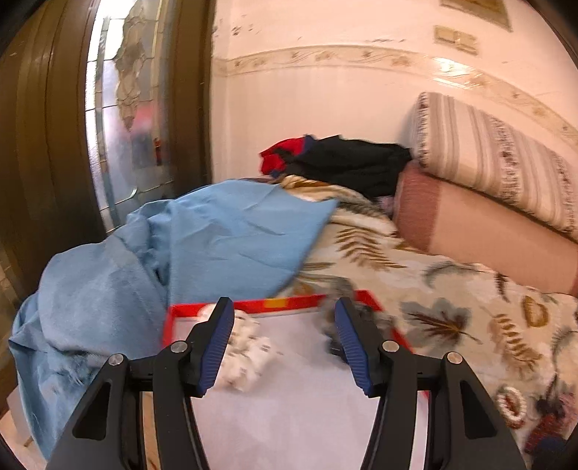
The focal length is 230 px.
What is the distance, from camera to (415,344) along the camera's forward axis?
0.814 feet

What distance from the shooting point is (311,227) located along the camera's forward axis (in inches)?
18.37

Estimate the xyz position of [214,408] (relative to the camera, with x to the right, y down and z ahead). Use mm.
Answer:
(-69, 160, 157)

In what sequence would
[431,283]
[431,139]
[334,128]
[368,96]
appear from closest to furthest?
[431,283], [431,139], [368,96], [334,128]

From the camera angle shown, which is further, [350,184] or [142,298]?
[350,184]

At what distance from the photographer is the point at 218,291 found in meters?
0.293

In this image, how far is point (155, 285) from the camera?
0.858 ft

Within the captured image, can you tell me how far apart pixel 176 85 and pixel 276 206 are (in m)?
0.735

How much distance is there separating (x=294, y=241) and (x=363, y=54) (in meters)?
0.753

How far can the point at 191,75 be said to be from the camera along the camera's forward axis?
75.0cm

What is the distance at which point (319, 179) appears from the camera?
2.159ft

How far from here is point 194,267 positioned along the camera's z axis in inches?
12.62

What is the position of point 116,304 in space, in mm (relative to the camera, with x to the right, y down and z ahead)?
(-198, 78, 197)

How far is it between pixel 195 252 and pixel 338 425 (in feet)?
1.044

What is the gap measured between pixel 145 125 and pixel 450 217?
1054 millimetres

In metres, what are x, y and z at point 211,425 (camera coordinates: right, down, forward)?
(-0.069, 0.170, 0.141)

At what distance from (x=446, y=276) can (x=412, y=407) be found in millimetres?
454

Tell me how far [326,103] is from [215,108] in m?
0.536

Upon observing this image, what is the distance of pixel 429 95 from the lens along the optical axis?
1.527 feet

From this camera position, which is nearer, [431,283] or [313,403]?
[313,403]

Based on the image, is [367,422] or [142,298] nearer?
[367,422]

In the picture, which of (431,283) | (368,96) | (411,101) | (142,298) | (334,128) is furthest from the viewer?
(334,128)

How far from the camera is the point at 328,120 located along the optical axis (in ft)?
2.576
